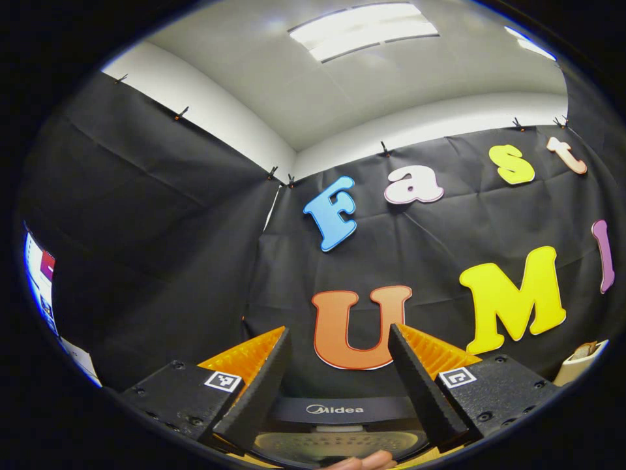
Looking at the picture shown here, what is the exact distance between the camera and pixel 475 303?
364 millimetres

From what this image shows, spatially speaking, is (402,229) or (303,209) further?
(303,209)

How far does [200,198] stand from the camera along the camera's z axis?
0.729m

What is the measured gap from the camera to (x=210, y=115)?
3.056 ft

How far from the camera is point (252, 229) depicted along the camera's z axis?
870mm

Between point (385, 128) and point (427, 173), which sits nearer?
point (427, 173)

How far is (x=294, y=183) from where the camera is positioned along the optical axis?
1075 millimetres

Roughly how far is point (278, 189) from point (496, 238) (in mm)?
1014

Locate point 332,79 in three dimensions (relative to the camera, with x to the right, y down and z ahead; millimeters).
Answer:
(70, -1102, 941)

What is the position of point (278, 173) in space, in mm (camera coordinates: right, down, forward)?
(-209, -408, 1156)

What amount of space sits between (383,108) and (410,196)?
2.922 feet

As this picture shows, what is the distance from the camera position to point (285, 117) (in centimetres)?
127.5

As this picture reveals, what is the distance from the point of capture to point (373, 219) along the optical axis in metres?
0.693

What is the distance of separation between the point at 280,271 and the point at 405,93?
1343 millimetres

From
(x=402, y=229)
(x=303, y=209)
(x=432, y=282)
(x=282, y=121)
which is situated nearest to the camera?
(x=432, y=282)

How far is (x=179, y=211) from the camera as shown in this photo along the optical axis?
0.651m

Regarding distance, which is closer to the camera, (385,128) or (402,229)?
(402,229)

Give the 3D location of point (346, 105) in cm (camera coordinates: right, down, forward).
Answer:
(18.6, -97.8, 110.6)

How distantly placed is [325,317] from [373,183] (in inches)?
23.31

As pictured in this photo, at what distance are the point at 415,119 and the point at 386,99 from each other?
0.281 m

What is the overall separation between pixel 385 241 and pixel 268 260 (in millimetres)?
438

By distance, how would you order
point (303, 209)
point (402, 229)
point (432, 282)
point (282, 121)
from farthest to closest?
point (282, 121) → point (303, 209) → point (402, 229) → point (432, 282)

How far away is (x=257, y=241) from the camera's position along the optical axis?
866 mm
